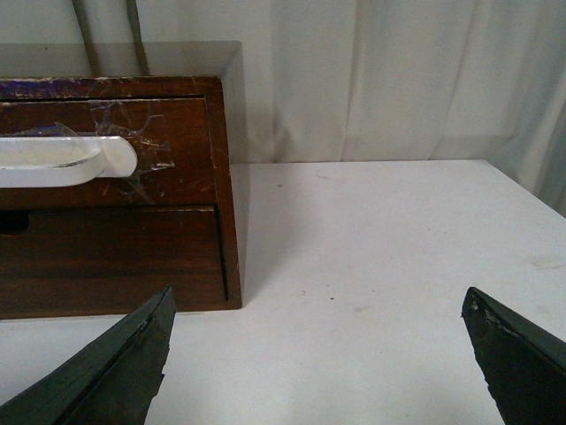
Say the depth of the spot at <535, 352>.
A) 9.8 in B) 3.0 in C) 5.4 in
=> B)
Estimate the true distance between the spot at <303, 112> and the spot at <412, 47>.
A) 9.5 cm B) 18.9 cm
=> B)
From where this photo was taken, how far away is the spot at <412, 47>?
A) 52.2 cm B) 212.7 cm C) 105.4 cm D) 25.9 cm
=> A)
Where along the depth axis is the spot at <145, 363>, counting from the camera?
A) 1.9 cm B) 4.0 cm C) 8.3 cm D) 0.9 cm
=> C)
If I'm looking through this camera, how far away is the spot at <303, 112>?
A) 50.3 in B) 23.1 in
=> B)
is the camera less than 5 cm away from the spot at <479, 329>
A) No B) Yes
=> A)
